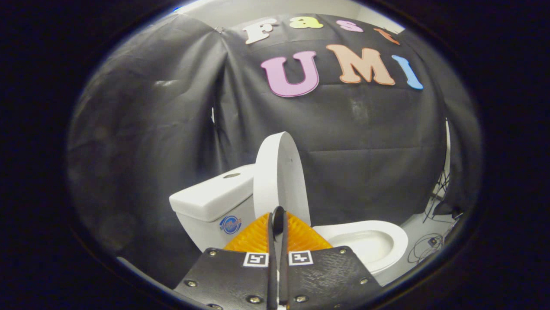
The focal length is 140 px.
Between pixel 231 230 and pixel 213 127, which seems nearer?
pixel 231 230

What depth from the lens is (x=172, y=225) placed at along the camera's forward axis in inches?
14.62

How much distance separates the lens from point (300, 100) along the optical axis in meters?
0.69

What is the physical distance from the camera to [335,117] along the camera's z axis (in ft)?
2.11

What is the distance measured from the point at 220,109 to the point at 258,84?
0.28 metres

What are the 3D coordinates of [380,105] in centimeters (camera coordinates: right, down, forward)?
(55.1, -30.7, 55.2)

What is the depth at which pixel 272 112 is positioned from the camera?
0.74 metres

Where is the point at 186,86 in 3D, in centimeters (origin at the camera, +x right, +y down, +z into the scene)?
(-39.5, -35.7, 47.2)

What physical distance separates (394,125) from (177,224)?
1137mm

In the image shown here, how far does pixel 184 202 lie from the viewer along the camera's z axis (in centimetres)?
17.3

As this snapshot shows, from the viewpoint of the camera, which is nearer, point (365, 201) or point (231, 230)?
point (231, 230)

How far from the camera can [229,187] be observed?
0.23m

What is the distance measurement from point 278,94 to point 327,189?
646 millimetres

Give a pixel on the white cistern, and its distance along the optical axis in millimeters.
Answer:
(214, 198), 188 millimeters

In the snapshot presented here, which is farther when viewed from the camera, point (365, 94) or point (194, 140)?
point (365, 94)

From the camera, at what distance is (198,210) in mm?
165

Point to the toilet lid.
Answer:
[279,176]

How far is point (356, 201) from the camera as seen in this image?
652 millimetres

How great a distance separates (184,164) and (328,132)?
2.153 ft
